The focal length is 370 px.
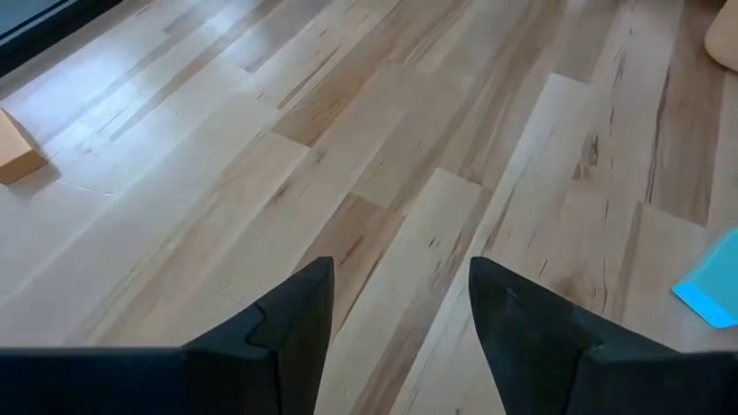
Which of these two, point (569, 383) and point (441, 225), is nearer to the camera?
point (569, 383)

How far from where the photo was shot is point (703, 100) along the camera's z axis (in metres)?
0.30

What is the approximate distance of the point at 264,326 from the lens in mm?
65

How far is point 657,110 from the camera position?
299 millimetres

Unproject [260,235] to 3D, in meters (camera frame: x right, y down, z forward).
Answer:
(-0.072, 0.016, 0.243)

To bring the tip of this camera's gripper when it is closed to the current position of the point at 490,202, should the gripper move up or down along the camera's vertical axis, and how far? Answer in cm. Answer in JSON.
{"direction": "up", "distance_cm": 2.5}

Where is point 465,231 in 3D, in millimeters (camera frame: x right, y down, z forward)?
(61, 13, 244)

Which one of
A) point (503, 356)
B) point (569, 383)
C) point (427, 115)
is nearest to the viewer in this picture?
point (569, 383)

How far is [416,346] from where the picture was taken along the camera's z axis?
207 millimetres

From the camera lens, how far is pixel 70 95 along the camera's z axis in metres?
0.31

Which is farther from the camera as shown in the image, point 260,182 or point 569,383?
point 260,182

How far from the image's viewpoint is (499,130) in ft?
0.94

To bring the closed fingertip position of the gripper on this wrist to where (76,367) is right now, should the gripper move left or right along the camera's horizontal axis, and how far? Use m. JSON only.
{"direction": "left", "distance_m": 0.038}

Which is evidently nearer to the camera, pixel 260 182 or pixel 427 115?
pixel 260 182

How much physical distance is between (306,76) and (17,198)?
22.6 centimetres

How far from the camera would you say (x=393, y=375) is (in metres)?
0.20

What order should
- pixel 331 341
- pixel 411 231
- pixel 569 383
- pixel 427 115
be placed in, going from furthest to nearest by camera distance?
pixel 427 115, pixel 411 231, pixel 331 341, pixel 569 383

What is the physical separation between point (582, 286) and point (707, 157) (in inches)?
6.19

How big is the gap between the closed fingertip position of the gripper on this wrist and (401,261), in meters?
0.12

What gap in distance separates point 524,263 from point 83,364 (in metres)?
0.23

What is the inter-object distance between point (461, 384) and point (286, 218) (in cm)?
14.6

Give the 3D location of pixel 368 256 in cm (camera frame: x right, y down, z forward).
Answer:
(-0.2, 2.9, 23.5)

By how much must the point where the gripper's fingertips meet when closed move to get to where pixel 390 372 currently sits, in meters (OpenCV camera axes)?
(0.000, 0.068, 0.091)

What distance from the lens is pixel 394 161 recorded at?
0.27 meters

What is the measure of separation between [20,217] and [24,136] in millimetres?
63

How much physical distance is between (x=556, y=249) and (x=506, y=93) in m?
0.14

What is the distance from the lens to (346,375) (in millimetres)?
200
